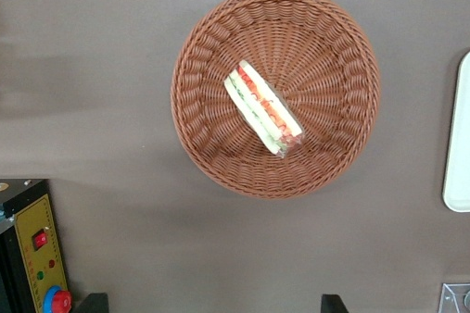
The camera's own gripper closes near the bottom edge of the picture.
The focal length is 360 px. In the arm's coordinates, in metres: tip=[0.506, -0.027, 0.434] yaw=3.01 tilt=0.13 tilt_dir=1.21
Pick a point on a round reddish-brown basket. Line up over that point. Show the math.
Round reddish-brown basket: pixel (214, 50)
Where the gripper would land: (243, 139)
Offset right in the picture ≈ -0.040 m
Offset up in the picture ≈ 0.133 m
Picture right, in the arm's axes = (cos(yaw), sin(yaw)) = (cos(3.01), sin(3.01)) = (-0.991, 0.131)
Picture up, in the arm's axes = (-sin(yaw), cos(yaw)) = (-0.131, -0.991)
Move = offset right × picture right + offset up × picture up = -0.040 × (-0.991, 0.131) + 0.133 × (-0.131, -0.991) = (0.022, -0.137) m
Target = tip + move = (0.506, -0.027) + (0.022, -0.137) = (0.528, -0.164) m
Length of the move = √(0.022² + (-0.137)²) = 0.139 m
Lined up to begin with (within 0.02 m)? 0.139 ≥ 0.02, so no
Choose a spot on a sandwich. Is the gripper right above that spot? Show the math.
Sandwich: pixel (263, 109)
Where the gripper would land: (243, 139)
Offset right in the picture ≈ 0.030 m
Offset up in the picture ≈ 0.053 m
Picture right, in the arm's axes = (cos(yaw), sin(yaw)) = (cos(3.01), sin(3.01)) = (-0.991, 0.131)
Picture up, in the arm's axes = (-sin(yaw), cos(yaw)) = (-0.131, -0.991)
Move = offset right × picture right + offset up × picture up = 0.030 × (-0.991, 0.131) + 0.053 × (-0.131, -0.991) = (-0.037, -0.049) m
Target = tip + move = (0.506, -0.027) + (-0.037, -0.049) = (0.469, -0.076) m
Length of the move = √((-0.037)² + (-0.049)²) = 0.061 m
Lined up (within 0.02 m)? 0.061 ≥ 0.02, so no
